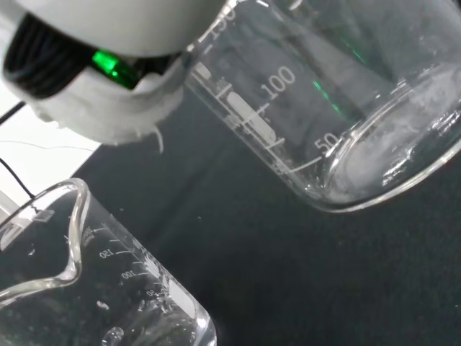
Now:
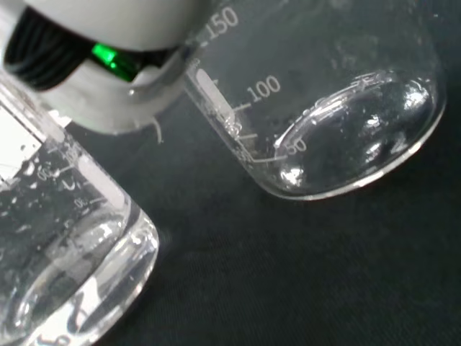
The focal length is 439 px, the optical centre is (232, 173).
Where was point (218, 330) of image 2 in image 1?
out of view
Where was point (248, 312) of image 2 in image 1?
out of view
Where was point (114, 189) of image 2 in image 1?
[187, 300]
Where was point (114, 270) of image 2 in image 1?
out of view
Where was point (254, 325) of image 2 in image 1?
out of view
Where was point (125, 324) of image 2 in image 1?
out of view
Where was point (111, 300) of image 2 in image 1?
out of view
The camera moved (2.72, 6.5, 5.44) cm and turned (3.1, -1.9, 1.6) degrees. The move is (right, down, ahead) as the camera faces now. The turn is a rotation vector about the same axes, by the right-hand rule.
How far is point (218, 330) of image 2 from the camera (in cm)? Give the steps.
In image 1: out of view, so can't triangulate
Estimated depth ~ 10.8 cm
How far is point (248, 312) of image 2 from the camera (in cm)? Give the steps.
In image 1: out of view, so can't triangulate
Estimated depth ~ 10.7 cm
